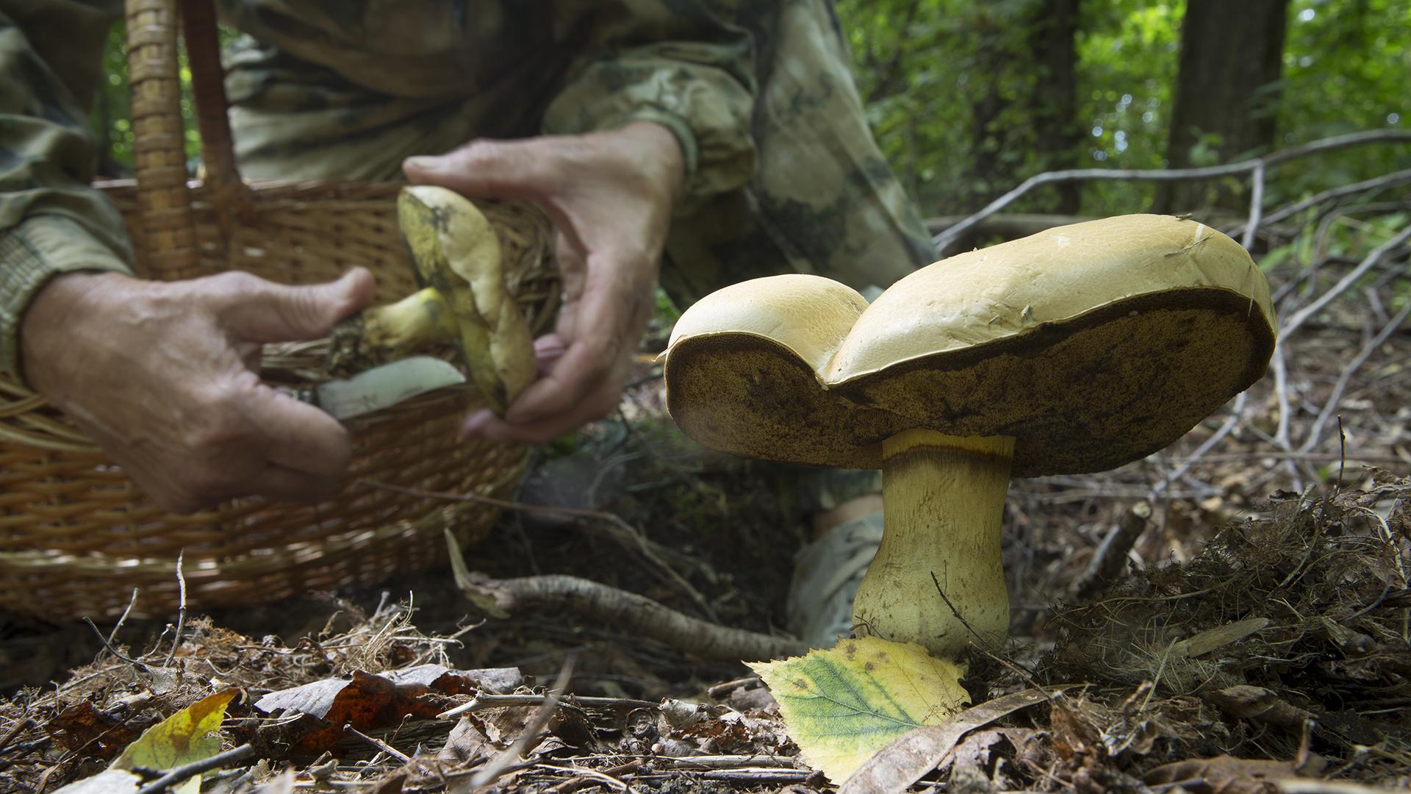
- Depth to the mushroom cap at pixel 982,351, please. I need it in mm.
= 206
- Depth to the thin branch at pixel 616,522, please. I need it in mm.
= 460
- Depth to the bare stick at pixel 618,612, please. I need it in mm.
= 331
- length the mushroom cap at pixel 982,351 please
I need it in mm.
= 138
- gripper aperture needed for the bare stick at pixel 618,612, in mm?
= 11
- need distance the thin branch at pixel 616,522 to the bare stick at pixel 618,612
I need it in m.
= 0.130
